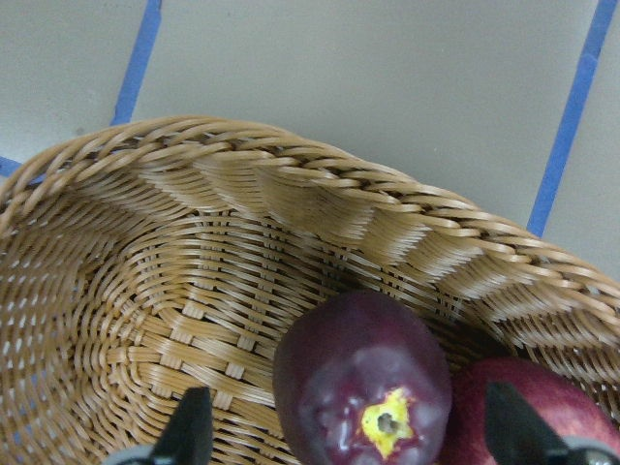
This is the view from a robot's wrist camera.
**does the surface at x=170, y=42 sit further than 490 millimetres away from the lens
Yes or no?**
no

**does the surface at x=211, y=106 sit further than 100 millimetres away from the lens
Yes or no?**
yes

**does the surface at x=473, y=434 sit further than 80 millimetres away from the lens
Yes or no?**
yes

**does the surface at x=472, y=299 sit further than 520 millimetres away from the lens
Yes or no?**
no

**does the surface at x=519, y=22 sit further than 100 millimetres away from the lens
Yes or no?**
yes

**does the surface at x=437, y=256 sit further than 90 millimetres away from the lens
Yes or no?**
yes

